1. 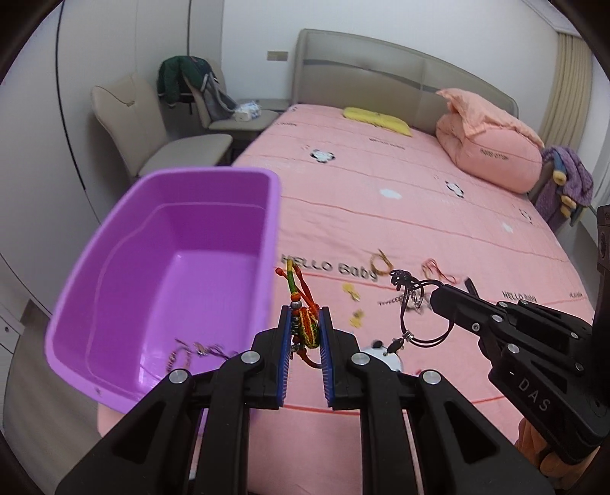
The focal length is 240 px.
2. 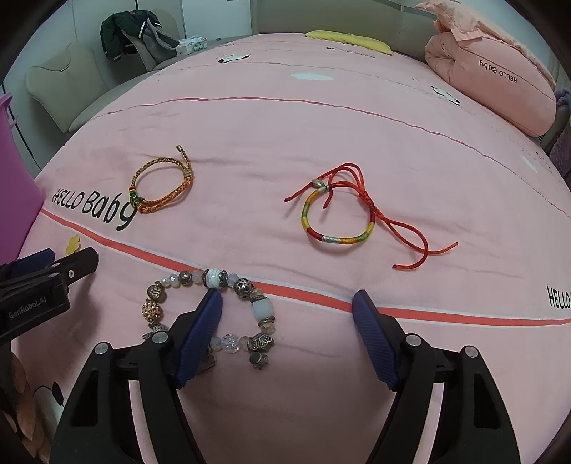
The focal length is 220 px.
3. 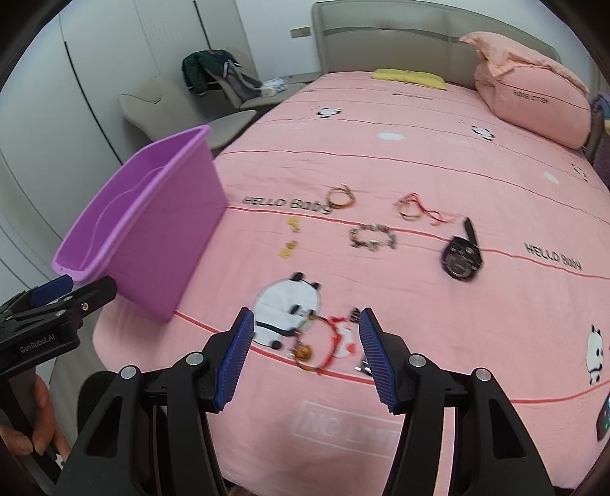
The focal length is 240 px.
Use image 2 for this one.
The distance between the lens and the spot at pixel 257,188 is 6 inches.
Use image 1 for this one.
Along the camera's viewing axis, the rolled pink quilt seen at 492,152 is 33 inches out.
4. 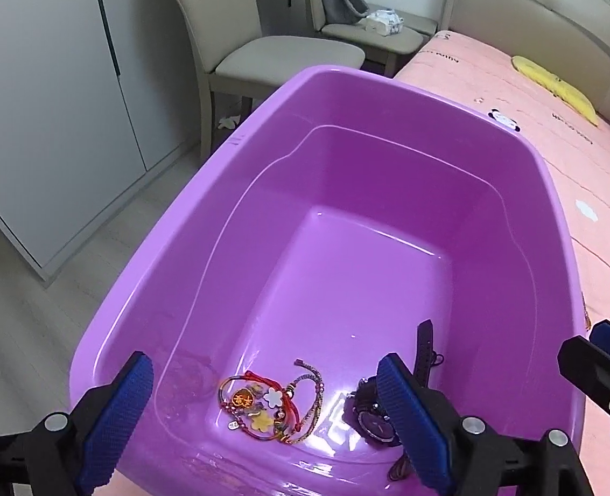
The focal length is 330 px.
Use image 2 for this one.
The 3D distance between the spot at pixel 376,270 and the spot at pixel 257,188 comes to 4 inches.
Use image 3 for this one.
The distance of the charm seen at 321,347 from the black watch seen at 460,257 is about 9 inches.
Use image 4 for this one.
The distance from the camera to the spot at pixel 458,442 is 3 inches.
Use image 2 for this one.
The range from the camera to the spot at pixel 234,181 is 6 inches.
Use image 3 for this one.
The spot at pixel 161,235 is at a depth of 12 inches.
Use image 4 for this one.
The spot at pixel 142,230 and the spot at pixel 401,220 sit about 35 inches from each other.
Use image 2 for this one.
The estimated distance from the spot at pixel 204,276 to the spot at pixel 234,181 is 3 inches.
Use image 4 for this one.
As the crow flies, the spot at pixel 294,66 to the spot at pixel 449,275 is 28 inches.
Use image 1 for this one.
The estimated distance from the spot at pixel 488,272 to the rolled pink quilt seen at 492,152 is 32 inches.
